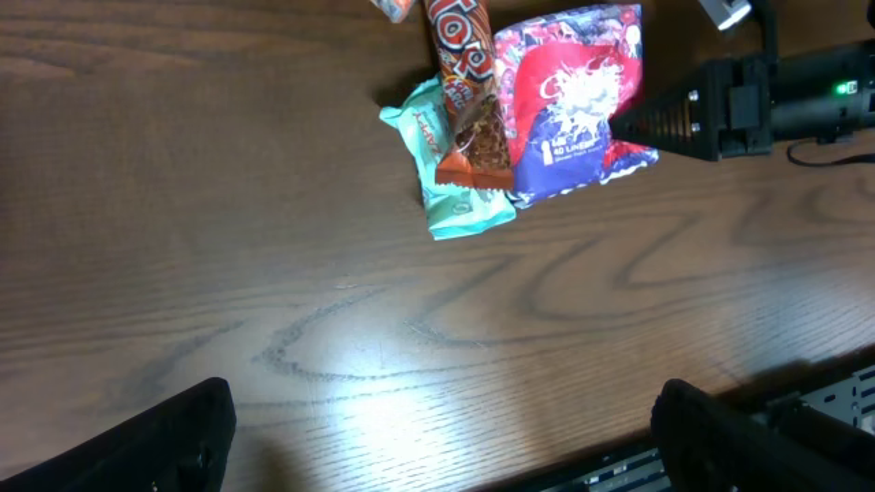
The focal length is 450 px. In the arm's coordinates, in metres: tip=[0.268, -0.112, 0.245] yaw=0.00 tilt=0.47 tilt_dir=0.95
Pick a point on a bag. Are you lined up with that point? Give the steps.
Bag: at (574, 94)
Going straight down, the gripper lands at: (343, 263)
Gap right in the image ≈ 0.153 m
Gap up in the image ≈ 0.123 m
Image right, in the arm's axes = (cos(yaw), sin(yaw)) = (cos(0.00), sin(0.00)) = (1.000, 0.000)
Image up, in the arm's axes = (-sin(yaw), cos(yaw)) = (0.000, 1.000)
Move = gap right · image right + gap up · image up = 0.153 · (1.000, 0.000) + 0.123 · (0.000, 1.000) = (0.153, 0.123) m
Target = tip + move = (0.268, -0.112) + (0.153, 0.123) = (0.421, 0.011) m
Distance to move = √(0.153² + 0.123²) = 0.196 m
Lined up (within 0.02 m)? 0.196 ≥ 0.02, so no
